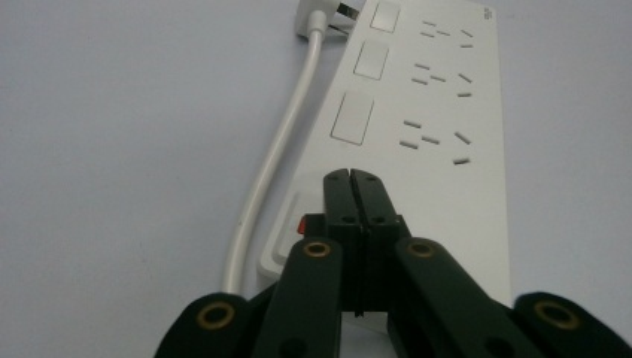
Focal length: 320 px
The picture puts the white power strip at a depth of 6 inches.
